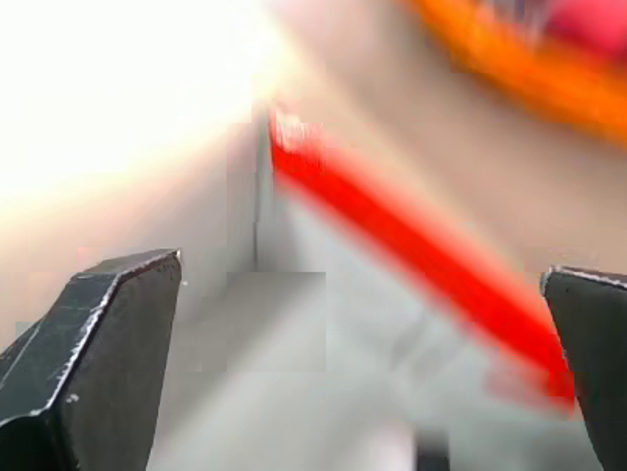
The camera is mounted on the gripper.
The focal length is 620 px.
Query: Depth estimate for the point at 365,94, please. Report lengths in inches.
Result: 11.3 inches
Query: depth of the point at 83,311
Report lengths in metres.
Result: 0.069 metres
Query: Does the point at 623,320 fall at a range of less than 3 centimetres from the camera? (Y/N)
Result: N
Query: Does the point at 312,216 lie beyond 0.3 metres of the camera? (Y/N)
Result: N
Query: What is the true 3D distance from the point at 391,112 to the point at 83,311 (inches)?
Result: 9.2 inches
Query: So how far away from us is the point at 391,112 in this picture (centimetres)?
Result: 28.4 centimetres
